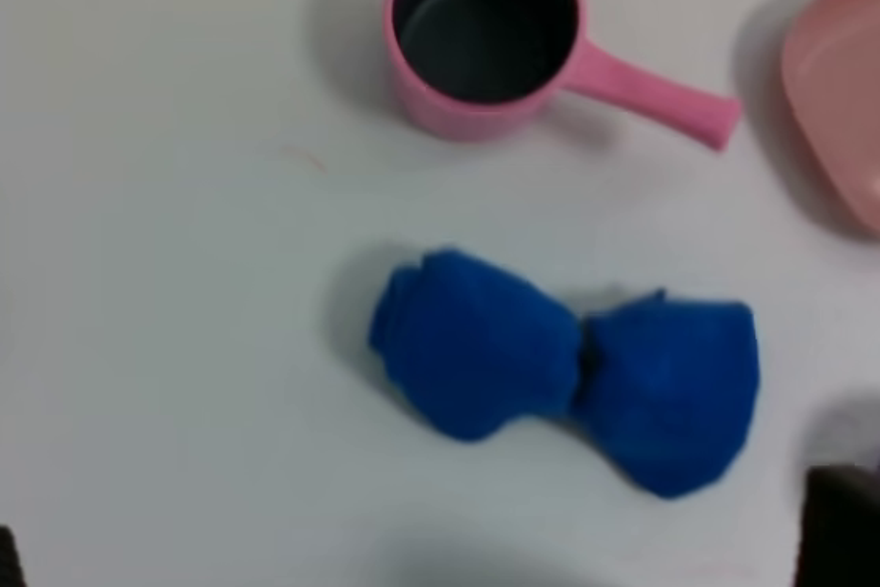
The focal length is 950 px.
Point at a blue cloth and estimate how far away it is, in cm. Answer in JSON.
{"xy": [563, 366], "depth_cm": 40.1}
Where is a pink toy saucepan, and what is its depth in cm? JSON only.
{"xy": [484, 29], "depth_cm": 45.1}
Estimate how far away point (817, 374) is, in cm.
45.6
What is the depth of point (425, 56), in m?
0.450
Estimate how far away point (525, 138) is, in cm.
47.1
